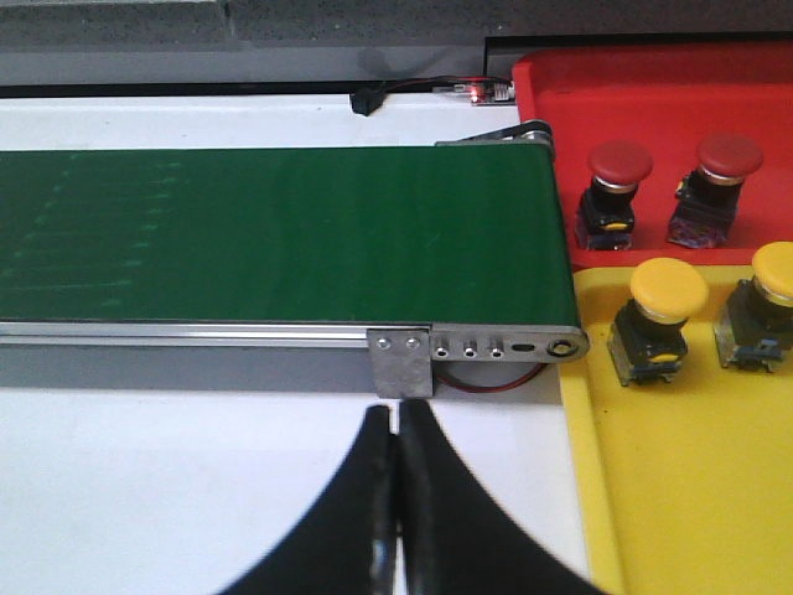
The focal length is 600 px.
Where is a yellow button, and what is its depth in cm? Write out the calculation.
Location: (670, 290)
Endpoints: (648, 261), (689, 315)
Size in the image = √((689 - 648)² + (315 - 261)²) = 68 px
True size ≈ 3.5 cm
Distance from the camera = focal length × true size / size in the image = 600 × 3.5 / 68 = 30.9 cm
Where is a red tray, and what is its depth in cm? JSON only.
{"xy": [653, 96], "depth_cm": 54.0}
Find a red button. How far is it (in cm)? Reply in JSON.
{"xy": [617, 161], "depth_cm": 37.4}
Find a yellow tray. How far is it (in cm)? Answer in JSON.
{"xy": [684, 461], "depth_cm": 32.5}
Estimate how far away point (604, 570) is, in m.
0.275
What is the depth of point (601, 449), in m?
0.333
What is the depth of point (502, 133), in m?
0.420
